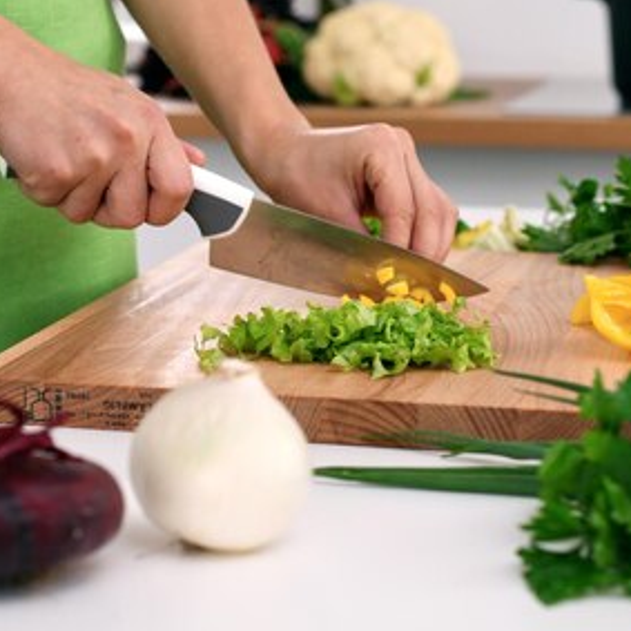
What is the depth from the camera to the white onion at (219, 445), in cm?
85.5
